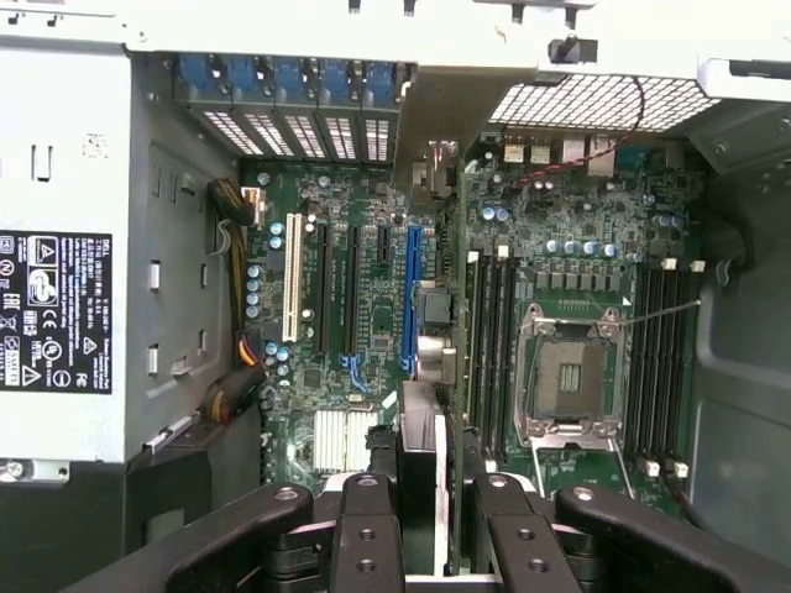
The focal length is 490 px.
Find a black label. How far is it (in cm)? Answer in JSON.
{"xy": [54, 311], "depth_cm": 19.2}
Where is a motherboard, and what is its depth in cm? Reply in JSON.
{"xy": [371, 309], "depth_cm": 34.0}
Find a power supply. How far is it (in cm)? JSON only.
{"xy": [63, 236], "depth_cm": 19.0}
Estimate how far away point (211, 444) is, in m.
0.236
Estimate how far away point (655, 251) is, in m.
0.343
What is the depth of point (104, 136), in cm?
19.0
